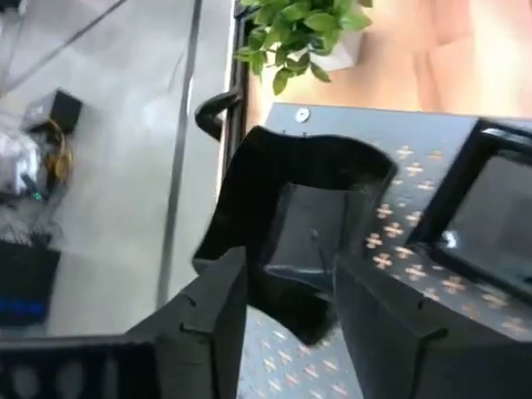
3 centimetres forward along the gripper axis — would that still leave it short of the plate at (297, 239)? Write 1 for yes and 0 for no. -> 1
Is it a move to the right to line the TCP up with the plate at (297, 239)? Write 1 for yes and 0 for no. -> 1
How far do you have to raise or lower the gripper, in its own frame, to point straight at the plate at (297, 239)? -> down: 3.2 centimetres
